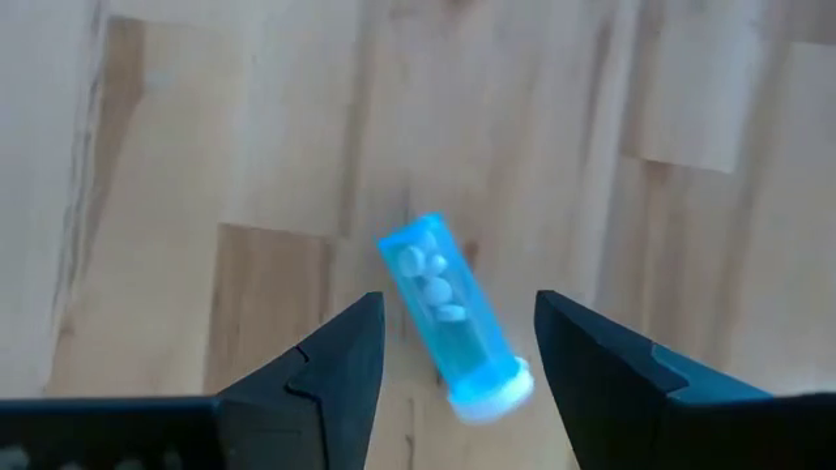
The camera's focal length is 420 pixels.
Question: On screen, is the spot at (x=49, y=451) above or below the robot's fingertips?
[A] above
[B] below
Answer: [B] below

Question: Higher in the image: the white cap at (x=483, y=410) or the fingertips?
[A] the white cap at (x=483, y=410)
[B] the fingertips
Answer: [B] the fingertips

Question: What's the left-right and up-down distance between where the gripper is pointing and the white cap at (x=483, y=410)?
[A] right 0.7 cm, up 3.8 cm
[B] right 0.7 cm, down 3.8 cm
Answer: [B] right 0.7 cm, down 3.8 cm

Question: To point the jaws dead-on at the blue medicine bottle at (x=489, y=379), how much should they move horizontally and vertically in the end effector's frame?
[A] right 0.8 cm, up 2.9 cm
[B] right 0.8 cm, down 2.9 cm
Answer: [B] right 0.8 cm, down 2.9 cm

